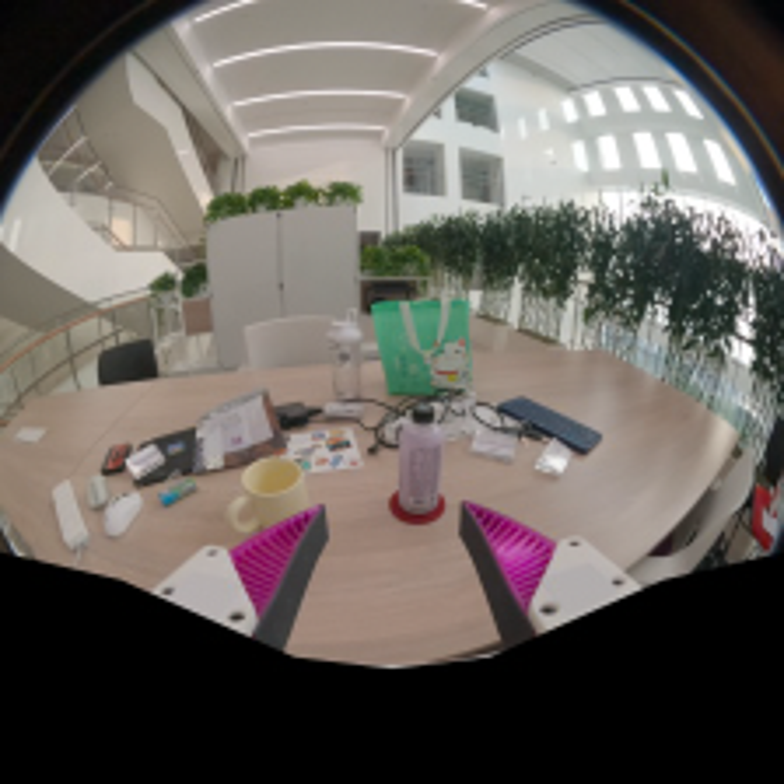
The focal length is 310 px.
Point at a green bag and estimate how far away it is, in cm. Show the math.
Pixel: (421, 344)
Edge pixels: (378, 349), (468, 344)
Size in pixels = sqrt((468 - 378)^2 + (349 - 344)^2) = 90 px
Actual size: about 24.1 cm
Depth = focal length * actual size / size in pixels = 310 * 24.1 / 90 = 83.0 cm
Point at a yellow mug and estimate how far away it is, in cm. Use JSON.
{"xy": [278, 502], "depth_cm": 36.8}
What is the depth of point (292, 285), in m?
2.689
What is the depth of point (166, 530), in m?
0.349
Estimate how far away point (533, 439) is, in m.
0.639
